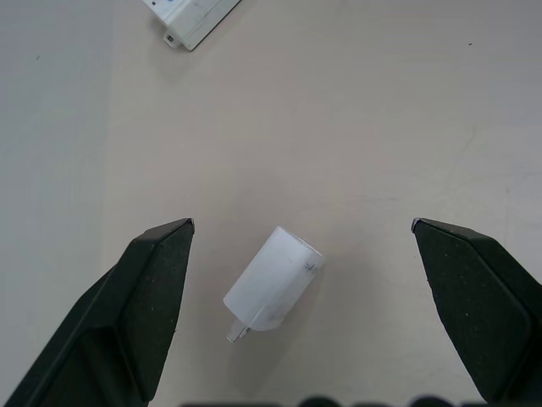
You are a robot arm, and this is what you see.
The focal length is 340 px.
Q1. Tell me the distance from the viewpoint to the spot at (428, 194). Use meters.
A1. approx. 0.156 meters

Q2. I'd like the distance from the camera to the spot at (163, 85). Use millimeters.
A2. approx. 238 millimeters

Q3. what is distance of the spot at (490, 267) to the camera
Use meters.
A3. approx. 0.068 meters

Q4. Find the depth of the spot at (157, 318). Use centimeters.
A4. approx. 7.4 centimeters

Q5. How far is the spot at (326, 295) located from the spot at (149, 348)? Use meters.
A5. approx. 0.097 meters

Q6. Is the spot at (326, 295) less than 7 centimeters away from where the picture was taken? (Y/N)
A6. N

